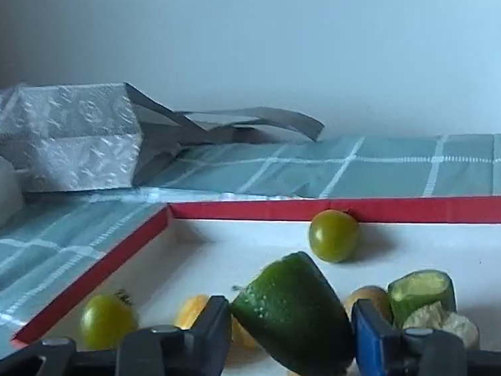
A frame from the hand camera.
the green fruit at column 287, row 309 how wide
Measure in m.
0.023 m
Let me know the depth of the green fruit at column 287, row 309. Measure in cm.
12.3 cm
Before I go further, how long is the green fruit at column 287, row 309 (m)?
0.034 m
